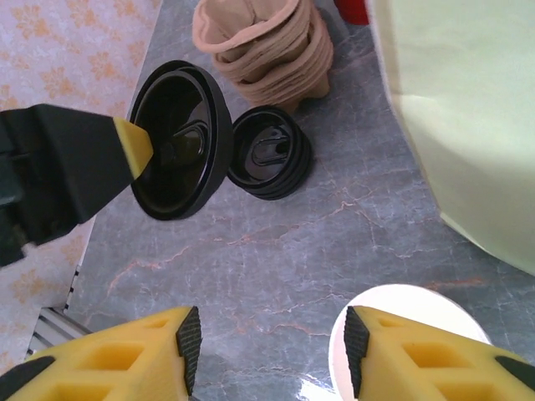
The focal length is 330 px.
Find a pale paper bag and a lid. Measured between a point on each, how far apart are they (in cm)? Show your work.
Pale paper bag: pixel (457, 58), depth ≈ 7.8 cm
Lid: pixel (179, 108), depth ≈ 20.5 cm
Offset across the image ≈ 10.5 cm
Depth offset = 20.5 - 7.8 = 12.7 cm
Total distance = √(offset across the image² + depth offset²) = √(10.5² + 12.7²) = 16.5 cm
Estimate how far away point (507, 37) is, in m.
0.07
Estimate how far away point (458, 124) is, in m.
0.10
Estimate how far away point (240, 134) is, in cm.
35.7
